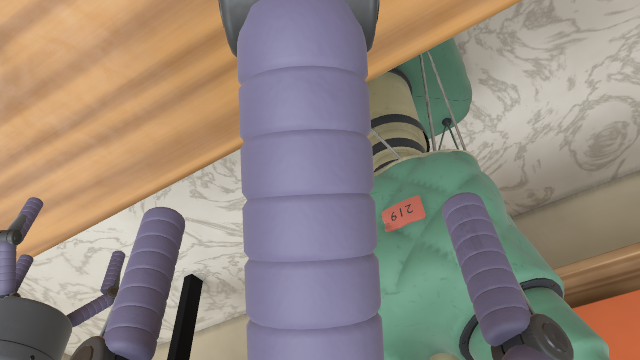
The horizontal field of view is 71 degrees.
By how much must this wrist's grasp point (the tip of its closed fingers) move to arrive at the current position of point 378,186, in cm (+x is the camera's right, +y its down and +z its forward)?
(9.8, 2.1, 59.9)

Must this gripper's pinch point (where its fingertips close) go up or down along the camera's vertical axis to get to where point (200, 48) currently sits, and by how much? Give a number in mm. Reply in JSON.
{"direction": "up", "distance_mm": 128}

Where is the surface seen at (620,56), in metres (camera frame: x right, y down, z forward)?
(0.925, -0.380, 1.384)

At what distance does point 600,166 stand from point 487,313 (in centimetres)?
189.7

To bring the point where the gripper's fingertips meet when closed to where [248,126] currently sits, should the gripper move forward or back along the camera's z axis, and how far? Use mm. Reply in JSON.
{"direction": "back", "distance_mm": 89}

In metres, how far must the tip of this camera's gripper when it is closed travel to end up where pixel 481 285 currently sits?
0.063

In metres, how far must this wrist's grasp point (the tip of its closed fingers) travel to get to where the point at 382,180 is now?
0.616

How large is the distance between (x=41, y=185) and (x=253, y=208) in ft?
2.217

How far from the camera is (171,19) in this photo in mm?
452

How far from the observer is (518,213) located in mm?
1893

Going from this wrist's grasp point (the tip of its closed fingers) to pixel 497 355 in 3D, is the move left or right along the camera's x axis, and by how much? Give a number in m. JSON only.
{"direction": "right", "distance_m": 0.051}

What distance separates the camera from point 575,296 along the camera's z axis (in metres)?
1.191

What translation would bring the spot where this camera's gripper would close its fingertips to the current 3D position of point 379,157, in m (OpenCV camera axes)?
(0.129, -0.037, 0.821)

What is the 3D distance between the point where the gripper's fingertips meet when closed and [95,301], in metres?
0.398

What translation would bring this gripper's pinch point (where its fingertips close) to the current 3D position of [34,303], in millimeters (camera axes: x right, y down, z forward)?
(-239, 115, 249)

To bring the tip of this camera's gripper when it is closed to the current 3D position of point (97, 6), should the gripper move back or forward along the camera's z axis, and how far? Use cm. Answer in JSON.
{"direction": "forward", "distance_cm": 30.8}

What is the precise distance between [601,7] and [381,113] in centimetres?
78.4

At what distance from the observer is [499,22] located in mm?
1293

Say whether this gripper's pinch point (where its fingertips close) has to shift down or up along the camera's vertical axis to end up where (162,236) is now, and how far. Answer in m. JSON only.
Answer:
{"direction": "down", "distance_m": 0.028}

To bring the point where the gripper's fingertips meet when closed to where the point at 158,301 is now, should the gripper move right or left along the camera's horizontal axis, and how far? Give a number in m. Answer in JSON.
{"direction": "left", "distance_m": 0.043}
